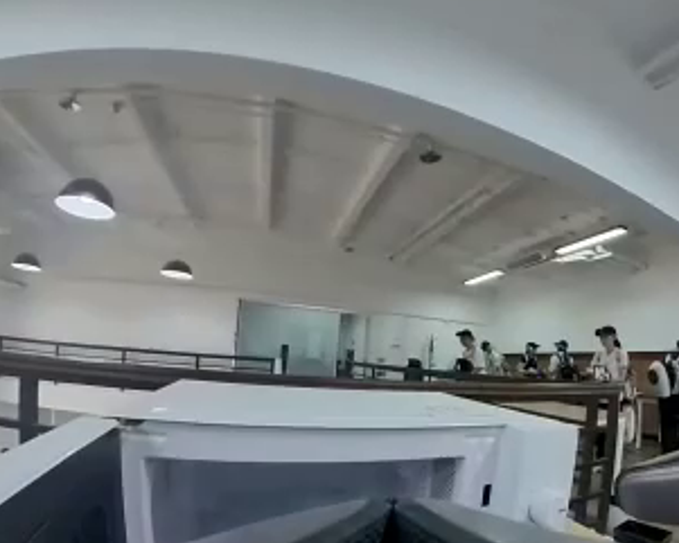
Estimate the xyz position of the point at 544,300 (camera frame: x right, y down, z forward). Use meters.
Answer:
(3.144, 0.363, 4.655)

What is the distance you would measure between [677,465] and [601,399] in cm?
177.7

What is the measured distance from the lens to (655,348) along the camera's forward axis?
10.716 ft

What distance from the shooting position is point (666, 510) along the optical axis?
0.351 feet

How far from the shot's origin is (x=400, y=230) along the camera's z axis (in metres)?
5.033

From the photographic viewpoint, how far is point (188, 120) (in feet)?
11.599

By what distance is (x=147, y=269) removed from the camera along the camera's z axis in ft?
15.738

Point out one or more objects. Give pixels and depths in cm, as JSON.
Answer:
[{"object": "microwave", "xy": [280, 454], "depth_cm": 24.0}]

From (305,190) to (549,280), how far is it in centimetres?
388.1

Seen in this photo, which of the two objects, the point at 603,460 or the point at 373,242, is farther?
the point at 373,242

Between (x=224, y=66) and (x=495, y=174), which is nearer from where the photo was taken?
(x=224, y=66)

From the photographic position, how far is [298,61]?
4.147ft

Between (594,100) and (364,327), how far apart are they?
12.428 ft

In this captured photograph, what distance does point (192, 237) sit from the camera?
504.4 cm

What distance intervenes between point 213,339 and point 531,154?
4.571 meters

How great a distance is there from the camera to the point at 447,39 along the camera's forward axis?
1.496m

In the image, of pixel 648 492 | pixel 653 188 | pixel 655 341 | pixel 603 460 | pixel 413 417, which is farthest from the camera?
pixel 655 341

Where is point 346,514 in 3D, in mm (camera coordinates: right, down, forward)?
(0, 71, 84)
